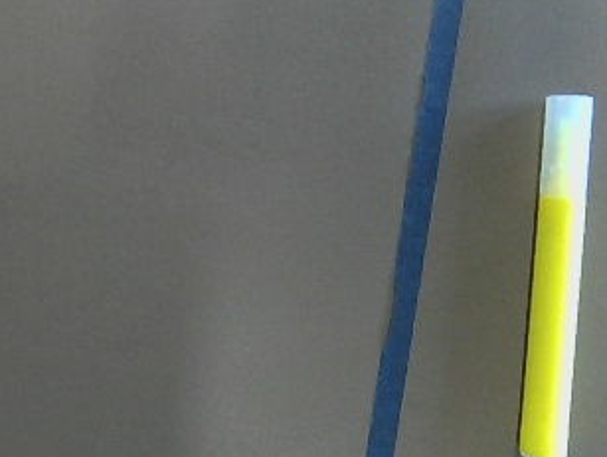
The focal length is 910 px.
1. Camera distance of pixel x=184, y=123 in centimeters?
33.6
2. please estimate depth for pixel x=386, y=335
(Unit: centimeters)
34.3
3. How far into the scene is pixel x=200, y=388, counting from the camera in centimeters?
34.3
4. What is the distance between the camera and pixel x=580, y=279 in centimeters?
34.3
